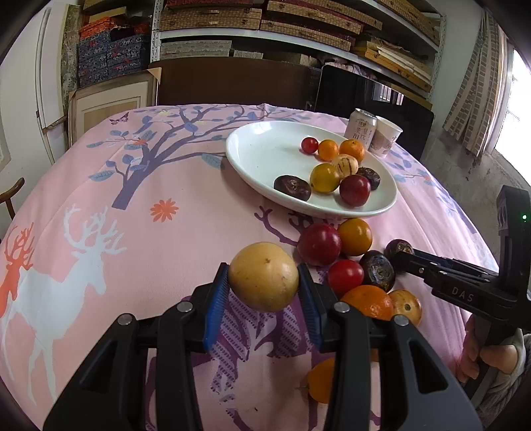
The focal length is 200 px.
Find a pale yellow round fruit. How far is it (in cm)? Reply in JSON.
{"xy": [263, 277], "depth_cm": 9.8}
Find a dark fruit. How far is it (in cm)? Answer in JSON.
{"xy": [377, 270], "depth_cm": 16.1}
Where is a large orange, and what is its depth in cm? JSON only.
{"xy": [366, 305], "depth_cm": 11.8}
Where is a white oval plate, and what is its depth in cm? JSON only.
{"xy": [262, 155], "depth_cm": 29.9}
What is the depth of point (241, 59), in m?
0.83
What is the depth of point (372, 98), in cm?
92.3
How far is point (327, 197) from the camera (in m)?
0.25
